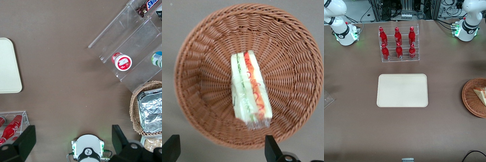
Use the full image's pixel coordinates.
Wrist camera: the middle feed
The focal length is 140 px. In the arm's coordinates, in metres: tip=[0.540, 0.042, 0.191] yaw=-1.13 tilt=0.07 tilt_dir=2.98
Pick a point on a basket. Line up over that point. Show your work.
Basket: at (200, 55)
Spot straight below the gripper: (231, 97)
Offset right in the picture ≈ -0.063 m
Offset up in the picture ≈ 0.093 m
Picture right, in the arm's axes = (cos(yaw), sin(yaw)) = (cos(-1.13), sin(-1.13)) = (0.427, -0.904)
Picture up, in the arm's axes = (-sin(yaw), cos(yaw)) = (0.904, 0.427)
Move = offset right × picture right + offset up × picture up = -0.063 × (0.427, -0.904) + 0.093 × (0.904, 0.427) = (0.057, 0.097) m
New position = tip + move = (0.540, 0.042) + (0.057, 0.097) = (0.597, 0.139) m
Length of the move = √(0.057² + 0.097²) = 0.113 m
Lined up already (within 0.02 m)? 0.113 ≥ 0.02, so no
